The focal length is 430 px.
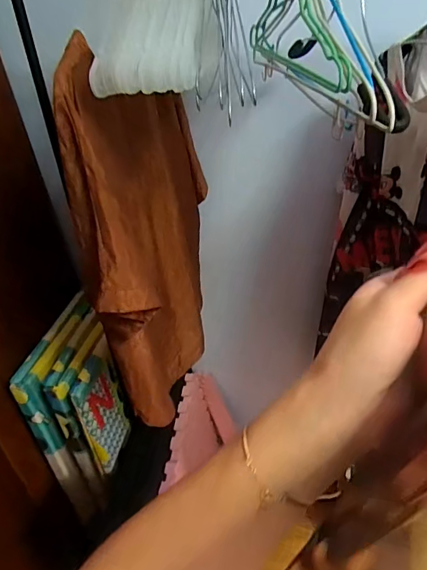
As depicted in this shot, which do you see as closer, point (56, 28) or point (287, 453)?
point (287, 453)

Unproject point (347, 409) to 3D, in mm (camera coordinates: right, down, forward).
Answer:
(72, 68, 230)

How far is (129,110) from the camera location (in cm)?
63.7

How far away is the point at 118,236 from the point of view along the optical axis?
21.45 inches

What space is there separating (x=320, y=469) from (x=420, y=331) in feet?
0.308

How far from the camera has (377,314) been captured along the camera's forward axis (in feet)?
0.759

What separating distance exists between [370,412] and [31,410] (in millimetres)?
841

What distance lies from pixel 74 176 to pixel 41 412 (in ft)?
1.990

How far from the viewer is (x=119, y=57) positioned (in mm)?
455

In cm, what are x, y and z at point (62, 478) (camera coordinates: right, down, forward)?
(-35.6, 45.8, 100.8)

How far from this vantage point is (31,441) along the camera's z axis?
3.139ft

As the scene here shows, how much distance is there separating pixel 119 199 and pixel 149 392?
328mm

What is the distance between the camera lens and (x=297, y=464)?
0.237 m

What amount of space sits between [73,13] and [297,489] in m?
0.741

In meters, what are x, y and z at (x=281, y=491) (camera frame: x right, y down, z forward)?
(0.038, 0.116, 0.239)

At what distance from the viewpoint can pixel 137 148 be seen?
66.0 cm

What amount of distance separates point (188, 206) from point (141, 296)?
1.122ft

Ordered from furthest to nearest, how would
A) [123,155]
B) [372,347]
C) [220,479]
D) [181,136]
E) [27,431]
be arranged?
[27,431]
[181,136]
[123,155]
[220,479]
[372,347]

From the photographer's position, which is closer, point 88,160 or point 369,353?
point 369,353

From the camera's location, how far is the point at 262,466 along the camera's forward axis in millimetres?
242

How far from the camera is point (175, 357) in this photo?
89.0 cm

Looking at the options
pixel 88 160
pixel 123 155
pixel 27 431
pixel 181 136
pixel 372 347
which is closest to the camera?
pixel 372 347

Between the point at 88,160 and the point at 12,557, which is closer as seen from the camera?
the point at 88,160
